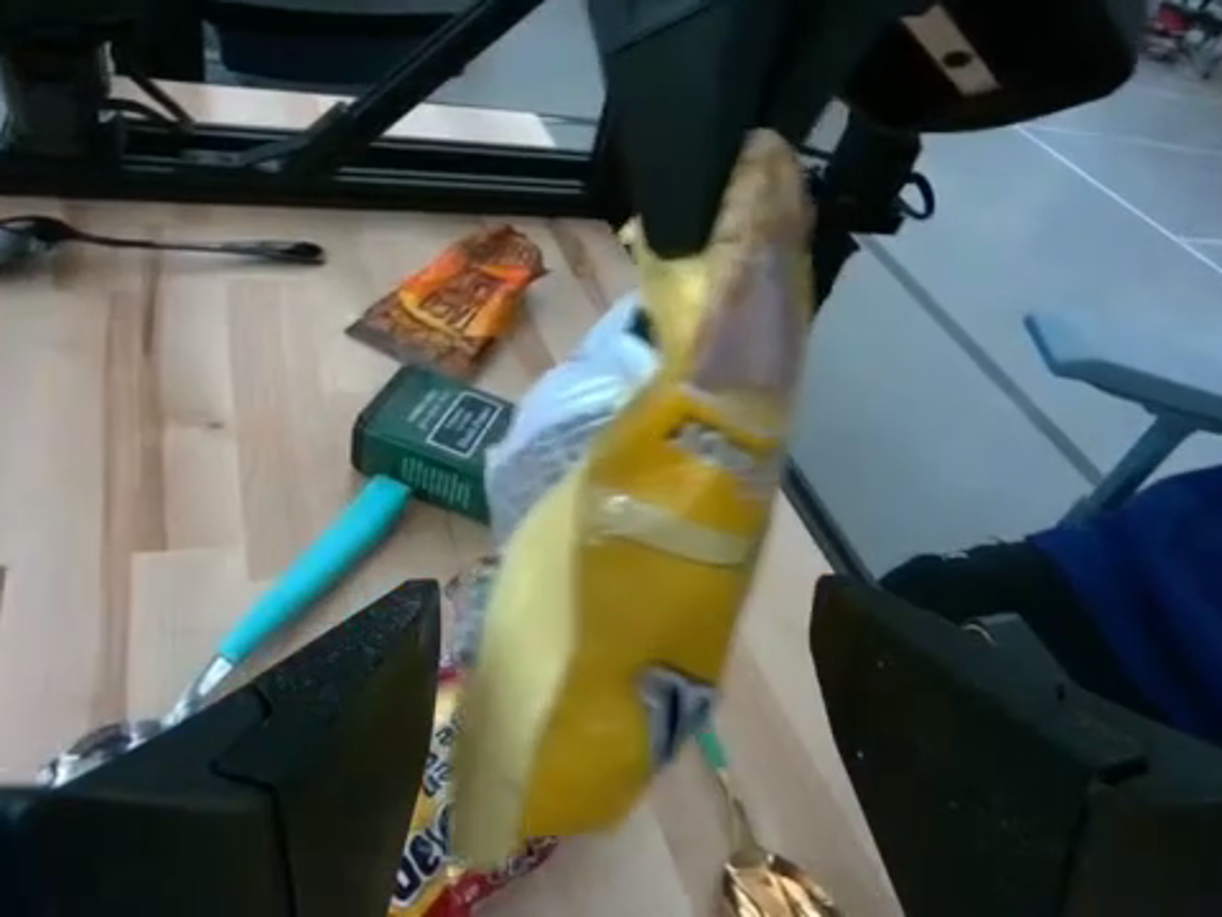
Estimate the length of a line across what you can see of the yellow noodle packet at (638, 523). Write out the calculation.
Actual size ≈ 10.5 cm
Endpoints: (544, 833), (757, 134)
Apparent size = sqrt((757 - 544)^2 + (833 - 134)^2) = 731 px
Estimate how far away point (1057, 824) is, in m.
0.062
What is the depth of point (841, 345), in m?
2.122
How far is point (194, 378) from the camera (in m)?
0.411
